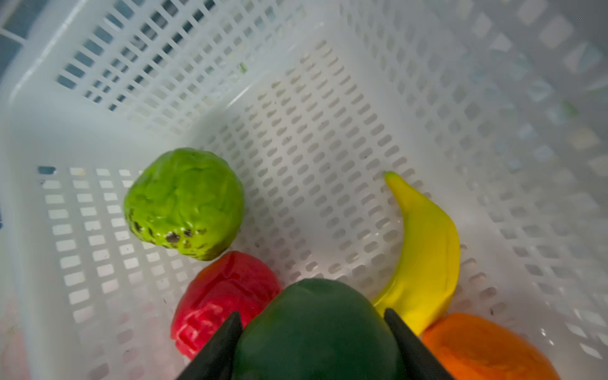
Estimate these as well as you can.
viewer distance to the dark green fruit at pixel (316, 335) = 7 cm.
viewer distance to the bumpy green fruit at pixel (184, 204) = 13 cm.
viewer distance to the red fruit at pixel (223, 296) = 12 cm.
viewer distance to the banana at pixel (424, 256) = 13 cm.
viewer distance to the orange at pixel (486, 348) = 10 cm.
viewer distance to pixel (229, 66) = 18 cm.
